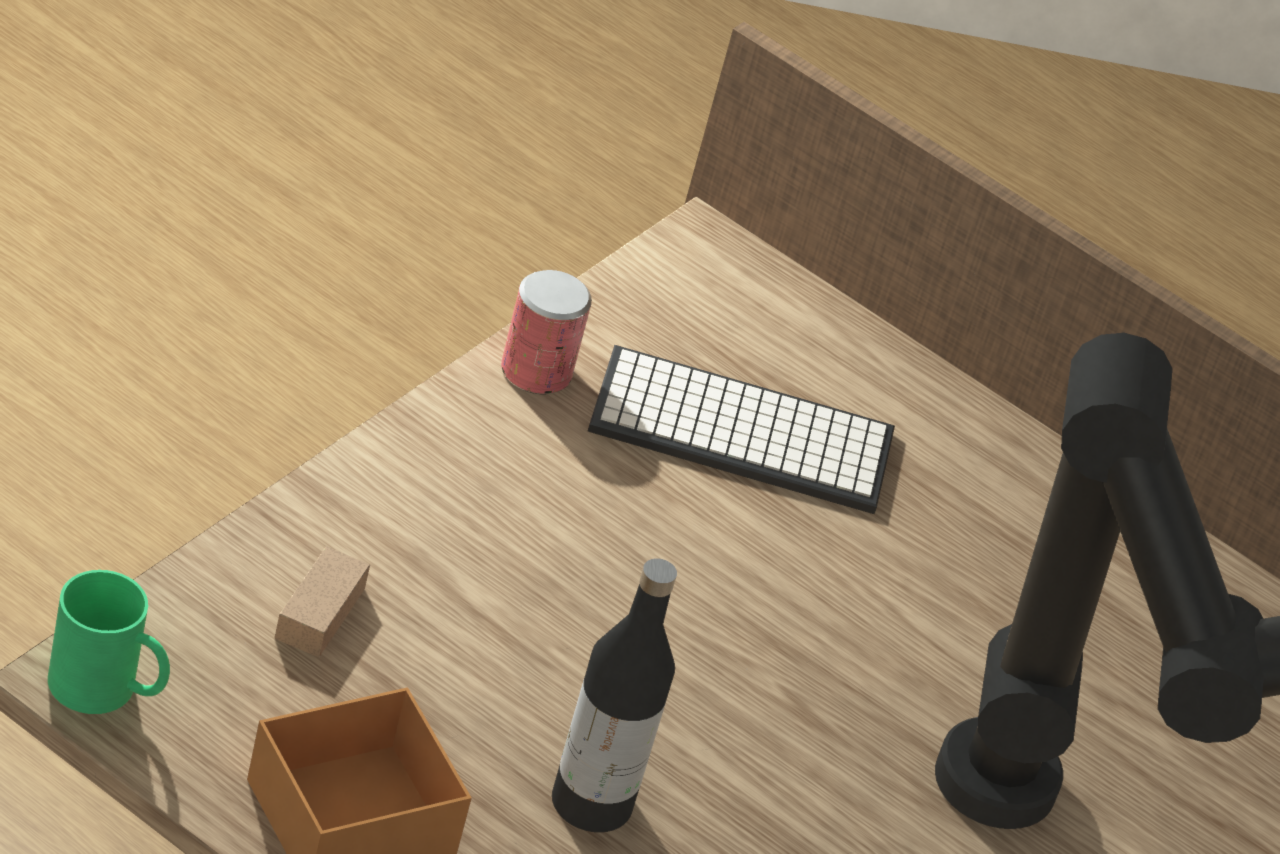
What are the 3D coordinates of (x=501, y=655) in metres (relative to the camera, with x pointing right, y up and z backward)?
(-0.131, -0.216, -3.749)

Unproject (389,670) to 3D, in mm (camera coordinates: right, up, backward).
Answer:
(-234, -227, -3705)

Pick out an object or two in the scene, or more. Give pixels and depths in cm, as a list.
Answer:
- bottle [618, 711]: 350.3 cm
- mug [101, 643]: 352.8 cm

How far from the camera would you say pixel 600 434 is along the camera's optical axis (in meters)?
4.00

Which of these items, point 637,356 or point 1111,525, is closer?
point 1111,525

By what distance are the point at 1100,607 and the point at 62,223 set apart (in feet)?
6.12

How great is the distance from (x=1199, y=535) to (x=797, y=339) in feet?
2.75

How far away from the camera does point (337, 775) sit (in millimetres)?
3591

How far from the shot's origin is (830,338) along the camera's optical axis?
419.1cm

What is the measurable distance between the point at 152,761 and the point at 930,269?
3.476ft

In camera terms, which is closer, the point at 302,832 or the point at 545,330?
the point at 302,832

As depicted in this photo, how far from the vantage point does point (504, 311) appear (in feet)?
17.56

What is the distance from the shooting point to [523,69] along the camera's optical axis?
5755mm

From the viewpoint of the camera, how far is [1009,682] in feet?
11.89

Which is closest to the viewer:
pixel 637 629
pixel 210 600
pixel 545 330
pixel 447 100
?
pixel 637 629

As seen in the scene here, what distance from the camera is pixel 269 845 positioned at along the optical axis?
11.542ft

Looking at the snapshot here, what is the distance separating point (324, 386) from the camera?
5169 mm

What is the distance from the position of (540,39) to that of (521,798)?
2.38 metres
